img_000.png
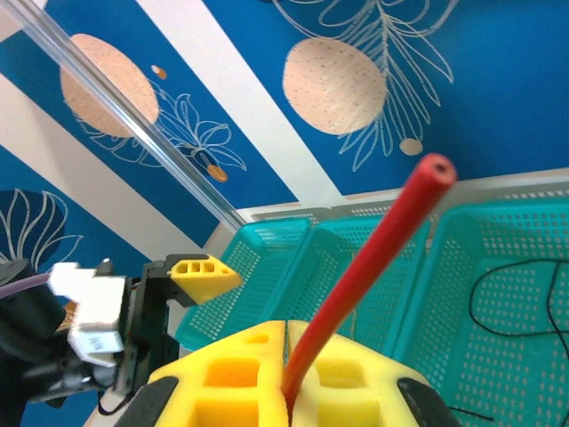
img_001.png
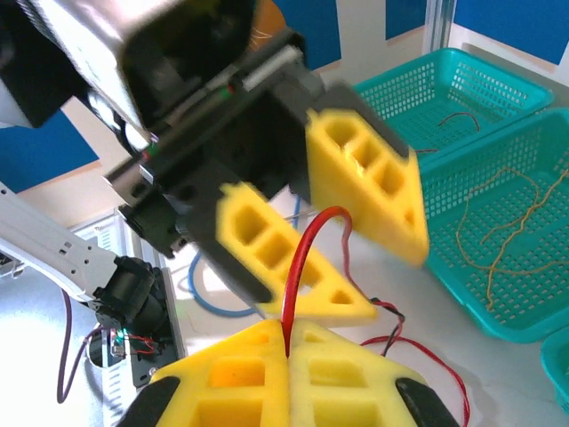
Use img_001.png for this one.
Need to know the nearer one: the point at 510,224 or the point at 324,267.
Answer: point at 324,267
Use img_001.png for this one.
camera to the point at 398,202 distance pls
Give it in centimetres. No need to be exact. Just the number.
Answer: 12
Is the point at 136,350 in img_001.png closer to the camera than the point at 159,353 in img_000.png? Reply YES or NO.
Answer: NO
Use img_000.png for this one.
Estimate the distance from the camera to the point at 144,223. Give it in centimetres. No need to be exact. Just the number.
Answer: 86
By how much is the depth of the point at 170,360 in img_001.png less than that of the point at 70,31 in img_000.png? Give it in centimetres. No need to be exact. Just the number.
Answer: 21
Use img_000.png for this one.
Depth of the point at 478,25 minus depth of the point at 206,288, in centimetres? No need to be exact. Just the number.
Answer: 6
